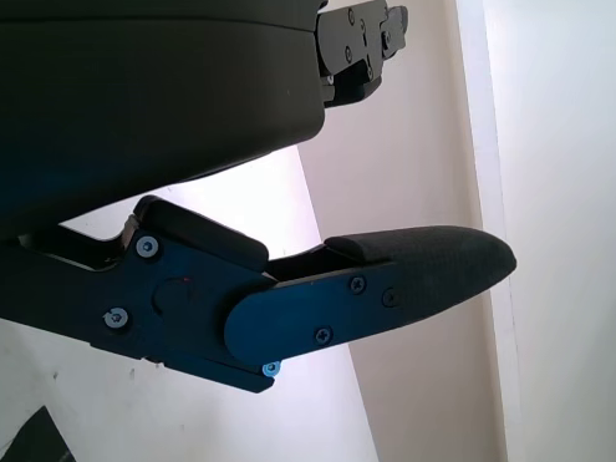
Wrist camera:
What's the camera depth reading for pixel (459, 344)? 58.5 centimetres
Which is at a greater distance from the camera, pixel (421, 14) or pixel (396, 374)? pixel (396, 374)
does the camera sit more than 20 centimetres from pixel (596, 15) yes
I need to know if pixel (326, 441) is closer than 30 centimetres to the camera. no
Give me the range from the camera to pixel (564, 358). 62.8 centimetres
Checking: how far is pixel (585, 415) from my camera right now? 65.1 centimetres
